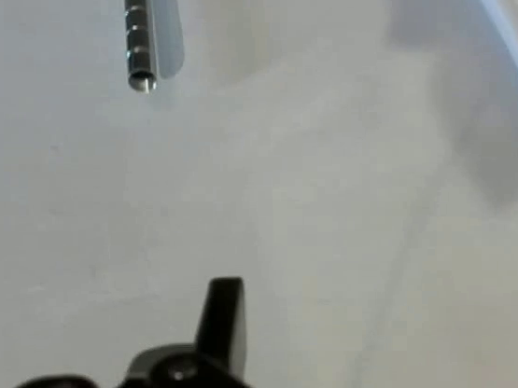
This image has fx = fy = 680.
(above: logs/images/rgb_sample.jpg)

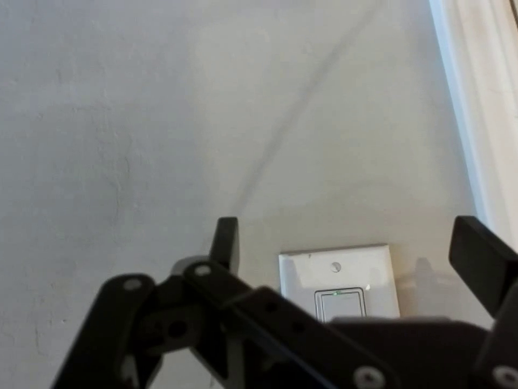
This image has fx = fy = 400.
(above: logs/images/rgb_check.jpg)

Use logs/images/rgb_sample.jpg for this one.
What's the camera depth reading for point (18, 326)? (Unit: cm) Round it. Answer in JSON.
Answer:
{"answer_cm": 48}
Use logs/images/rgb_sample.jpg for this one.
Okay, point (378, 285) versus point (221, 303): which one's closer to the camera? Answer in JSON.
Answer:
{"answer": "point (221, 303)"}
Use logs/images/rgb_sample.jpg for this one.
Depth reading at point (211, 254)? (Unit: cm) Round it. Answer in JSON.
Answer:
{"answer_cm": 47}
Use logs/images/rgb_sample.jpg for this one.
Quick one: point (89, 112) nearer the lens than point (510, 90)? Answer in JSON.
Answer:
{"answer": false}
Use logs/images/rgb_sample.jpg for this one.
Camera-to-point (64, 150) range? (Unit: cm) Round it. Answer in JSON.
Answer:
{"answer_cm": 57}
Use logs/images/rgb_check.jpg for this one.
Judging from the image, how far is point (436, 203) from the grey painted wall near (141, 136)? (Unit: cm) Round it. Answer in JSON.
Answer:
{"answer_cm": 24}
